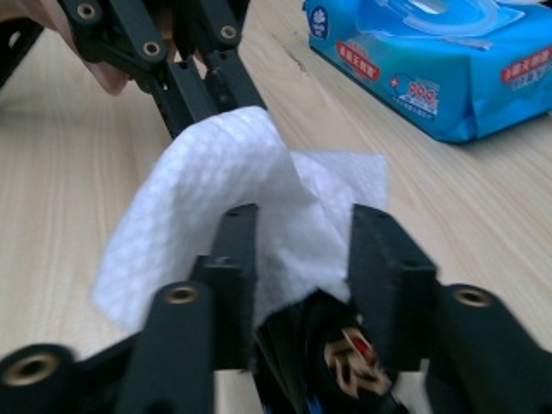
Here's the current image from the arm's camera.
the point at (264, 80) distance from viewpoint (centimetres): 32.6
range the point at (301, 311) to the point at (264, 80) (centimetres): 26.6
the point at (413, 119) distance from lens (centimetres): 27.7
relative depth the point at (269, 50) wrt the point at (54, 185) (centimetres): 13.5
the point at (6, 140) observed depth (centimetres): 26.4
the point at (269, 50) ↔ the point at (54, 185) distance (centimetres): 23.6
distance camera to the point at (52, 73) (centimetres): 33.4
